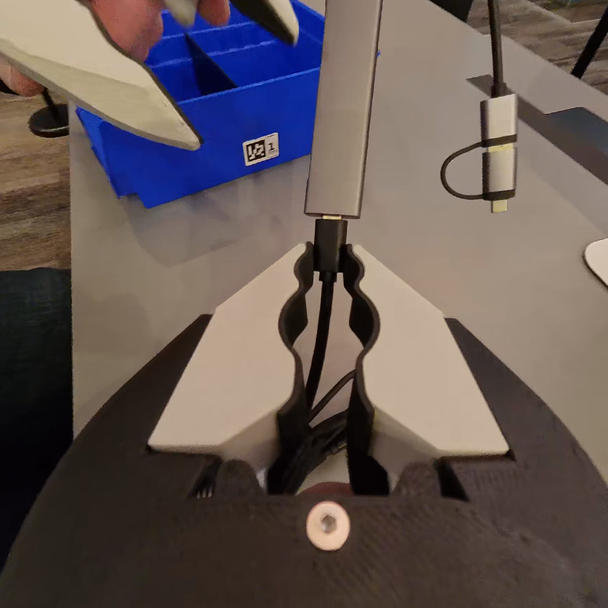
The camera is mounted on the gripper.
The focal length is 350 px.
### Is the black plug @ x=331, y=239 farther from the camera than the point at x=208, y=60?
No

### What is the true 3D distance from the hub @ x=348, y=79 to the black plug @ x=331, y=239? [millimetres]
61 millimetres

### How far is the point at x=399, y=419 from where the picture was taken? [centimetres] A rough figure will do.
7 centimetres

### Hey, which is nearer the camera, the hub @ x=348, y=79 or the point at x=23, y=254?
The hub @ x=348, y=79

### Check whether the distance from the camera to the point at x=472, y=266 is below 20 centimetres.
No

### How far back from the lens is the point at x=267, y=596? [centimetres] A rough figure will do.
5 centimetres

